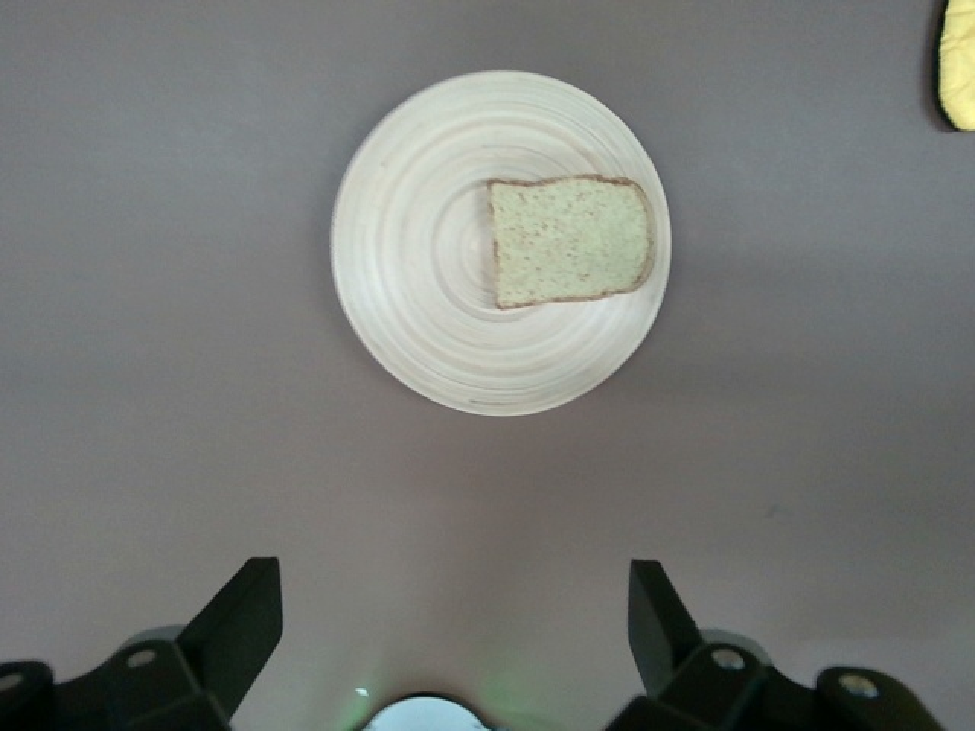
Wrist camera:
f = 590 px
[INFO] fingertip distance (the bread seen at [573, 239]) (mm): 412
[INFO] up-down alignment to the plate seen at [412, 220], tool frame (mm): up by 167
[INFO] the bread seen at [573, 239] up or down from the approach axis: up
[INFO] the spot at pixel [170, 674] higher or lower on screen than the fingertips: lower
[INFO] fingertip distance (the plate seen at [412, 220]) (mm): 427
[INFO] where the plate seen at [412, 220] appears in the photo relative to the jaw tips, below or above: above
